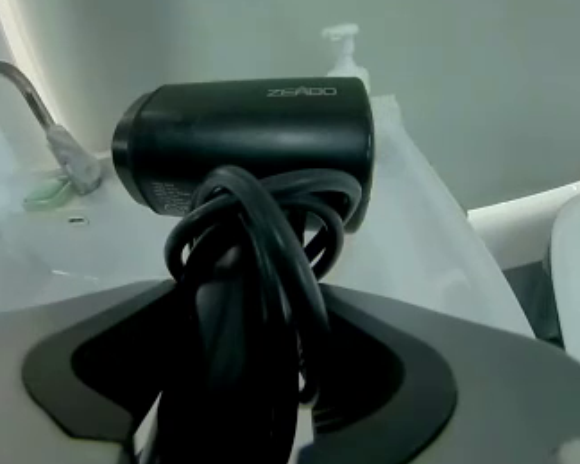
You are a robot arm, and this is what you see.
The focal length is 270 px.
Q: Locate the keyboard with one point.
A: I can't spot any keyboard.
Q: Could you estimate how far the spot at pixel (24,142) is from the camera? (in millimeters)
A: 412 mm from the camera.
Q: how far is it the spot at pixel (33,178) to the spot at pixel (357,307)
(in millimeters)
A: 655 mm or so.
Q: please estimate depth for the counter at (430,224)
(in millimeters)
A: The camera is 245 mm from the counter at (430,224).
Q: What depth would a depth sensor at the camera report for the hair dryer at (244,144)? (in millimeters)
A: 107 mm from the camera.
